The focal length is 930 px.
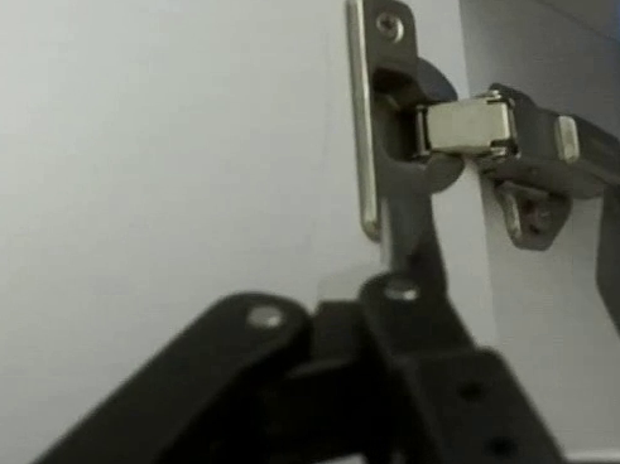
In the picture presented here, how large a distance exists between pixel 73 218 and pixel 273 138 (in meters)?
0.051

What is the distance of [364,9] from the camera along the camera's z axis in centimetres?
21.7

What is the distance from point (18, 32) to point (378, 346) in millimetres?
90

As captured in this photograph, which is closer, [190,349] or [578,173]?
[190,349]

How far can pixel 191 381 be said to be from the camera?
0.109 meters

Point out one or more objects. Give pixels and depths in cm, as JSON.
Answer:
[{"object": "metal hinge", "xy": [471, 126], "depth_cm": 22.9}]

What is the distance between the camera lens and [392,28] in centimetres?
22.4

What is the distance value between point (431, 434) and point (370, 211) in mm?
118

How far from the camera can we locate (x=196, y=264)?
0.175m

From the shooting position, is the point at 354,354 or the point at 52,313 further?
the point at 52,313

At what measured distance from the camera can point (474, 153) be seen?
0.231 metres

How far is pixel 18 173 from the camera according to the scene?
0.155 metres

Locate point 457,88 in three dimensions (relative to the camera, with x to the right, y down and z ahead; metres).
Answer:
(0.039, -0.038, 0.239)

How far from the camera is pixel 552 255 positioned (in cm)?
27.7

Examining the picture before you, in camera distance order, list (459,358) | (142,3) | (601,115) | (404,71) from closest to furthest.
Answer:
(459,358), (142,3), (404,71), (601,115)

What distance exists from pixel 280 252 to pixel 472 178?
0.222ft

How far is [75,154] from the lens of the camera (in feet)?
0.534

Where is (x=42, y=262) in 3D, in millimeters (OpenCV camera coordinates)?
(-44, 5, 155)
